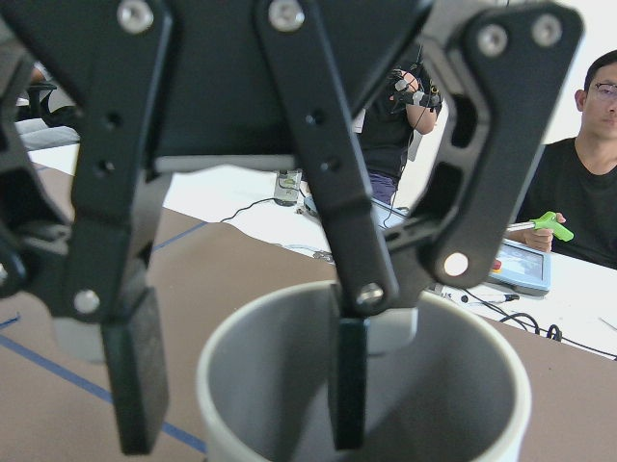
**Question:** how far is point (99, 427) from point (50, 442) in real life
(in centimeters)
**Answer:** 3.8

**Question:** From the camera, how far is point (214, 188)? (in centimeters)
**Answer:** 129.5

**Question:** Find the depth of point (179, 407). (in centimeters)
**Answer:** 42.4

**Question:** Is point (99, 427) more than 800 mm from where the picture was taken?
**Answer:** no

